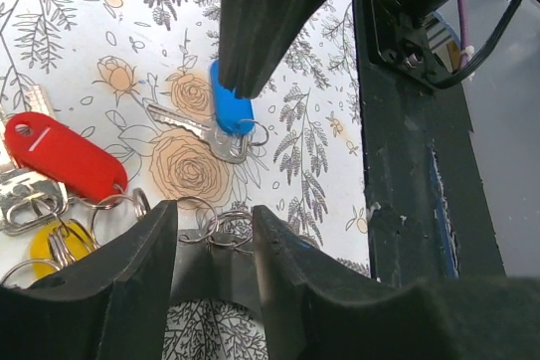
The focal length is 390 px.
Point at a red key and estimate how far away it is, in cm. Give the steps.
Position in the image: (42, 143)
Opposite edges: (6, 125), (126, 187)
Apparent size = √((126 − 6)² + (187 − 125)²) = 135 px
Physical size ≈ 4.9 cm
Distance = focal length × physical size ÷ apparent size = 390 × 4.9 ÷ 135 = 14.2 cm
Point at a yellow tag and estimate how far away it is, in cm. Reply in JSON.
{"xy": [40, 251], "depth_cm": 13.2}
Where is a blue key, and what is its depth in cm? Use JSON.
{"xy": [232, 110], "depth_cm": 19.8}
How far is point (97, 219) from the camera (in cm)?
14.7
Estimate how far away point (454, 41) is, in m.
0.395
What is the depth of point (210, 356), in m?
0.145
